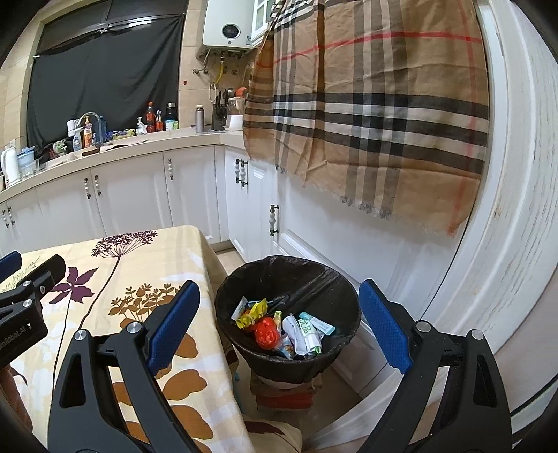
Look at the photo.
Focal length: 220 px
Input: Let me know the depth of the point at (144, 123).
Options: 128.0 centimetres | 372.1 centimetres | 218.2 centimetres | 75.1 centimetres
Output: 128.0 centimetres
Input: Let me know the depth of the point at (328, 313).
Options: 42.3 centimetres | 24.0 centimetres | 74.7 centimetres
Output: 42.3 centimetres
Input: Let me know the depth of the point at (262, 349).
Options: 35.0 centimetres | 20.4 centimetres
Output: 35.0 centimetres
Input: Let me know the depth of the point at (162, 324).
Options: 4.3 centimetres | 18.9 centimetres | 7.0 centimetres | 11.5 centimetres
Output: 7.0 centimetres
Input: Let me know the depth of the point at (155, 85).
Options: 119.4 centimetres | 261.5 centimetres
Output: 119.4 centimetres
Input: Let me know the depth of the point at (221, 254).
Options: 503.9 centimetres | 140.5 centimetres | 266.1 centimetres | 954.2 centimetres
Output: 140.5 centimetres
